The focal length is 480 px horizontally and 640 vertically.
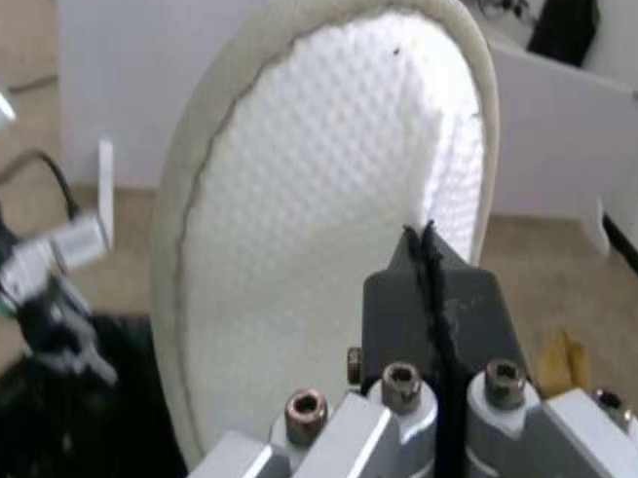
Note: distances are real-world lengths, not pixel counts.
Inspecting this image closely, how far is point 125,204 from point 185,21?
1.083 ft

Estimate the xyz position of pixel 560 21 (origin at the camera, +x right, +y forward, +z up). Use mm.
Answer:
(989, 1853, 670)

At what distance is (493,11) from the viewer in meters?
1.58

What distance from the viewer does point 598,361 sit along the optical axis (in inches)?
46.61

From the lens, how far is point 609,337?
126.8cm

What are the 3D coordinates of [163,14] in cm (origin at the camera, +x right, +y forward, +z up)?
(-28.2, 92.5, 31.0)

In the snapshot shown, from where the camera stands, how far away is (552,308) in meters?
1.28

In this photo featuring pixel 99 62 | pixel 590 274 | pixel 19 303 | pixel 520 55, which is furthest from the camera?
pixel 590 274

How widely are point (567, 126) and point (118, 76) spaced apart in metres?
1.22

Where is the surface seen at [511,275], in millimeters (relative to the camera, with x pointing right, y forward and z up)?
(564, 1324, -81)

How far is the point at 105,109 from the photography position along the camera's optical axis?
978 millimetres

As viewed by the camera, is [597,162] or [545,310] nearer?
[545,310]

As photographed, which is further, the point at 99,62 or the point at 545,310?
the point at 545,310

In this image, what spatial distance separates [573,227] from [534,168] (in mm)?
337

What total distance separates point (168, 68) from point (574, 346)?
3.333 ft

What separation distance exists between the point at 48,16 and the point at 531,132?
1.44 meters

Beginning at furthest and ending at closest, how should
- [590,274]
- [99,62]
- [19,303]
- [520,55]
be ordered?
[590,274]
[520,55]
[99,62]
[19,303]

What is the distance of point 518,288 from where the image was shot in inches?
50.91

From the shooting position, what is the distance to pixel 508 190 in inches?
57.09

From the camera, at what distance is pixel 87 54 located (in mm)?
922

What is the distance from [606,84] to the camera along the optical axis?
4.456 feet

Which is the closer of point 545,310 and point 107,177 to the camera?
point 107,177

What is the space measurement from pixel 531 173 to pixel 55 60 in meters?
1.39
